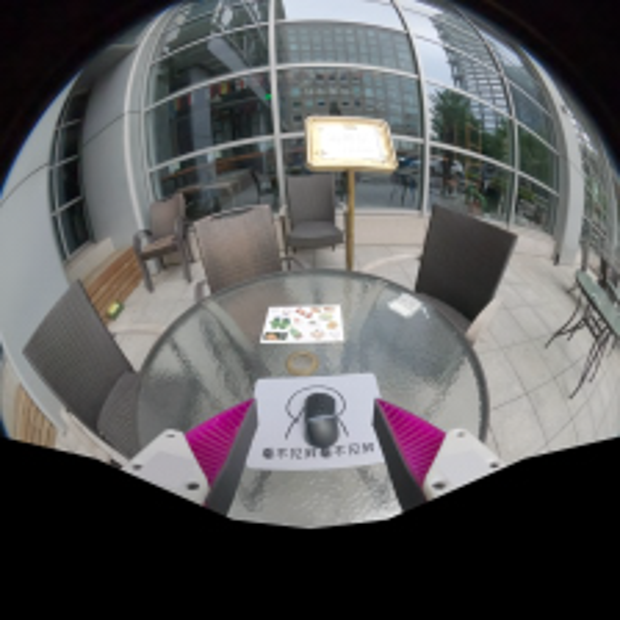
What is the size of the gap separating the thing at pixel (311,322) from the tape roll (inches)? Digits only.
1.8
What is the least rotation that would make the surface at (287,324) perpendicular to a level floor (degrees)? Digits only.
89
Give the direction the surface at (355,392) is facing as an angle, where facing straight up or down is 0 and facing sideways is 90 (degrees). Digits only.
1
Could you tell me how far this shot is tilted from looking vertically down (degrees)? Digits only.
53
